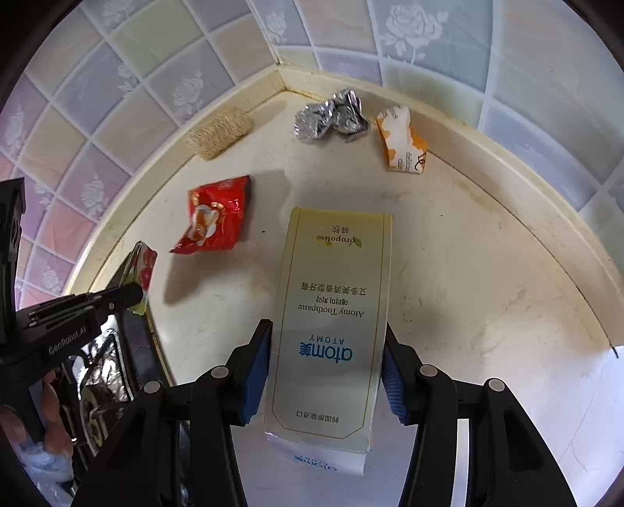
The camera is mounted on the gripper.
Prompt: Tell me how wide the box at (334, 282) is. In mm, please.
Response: About 44 mm across.

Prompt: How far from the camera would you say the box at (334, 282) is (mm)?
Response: 92 mm or so.

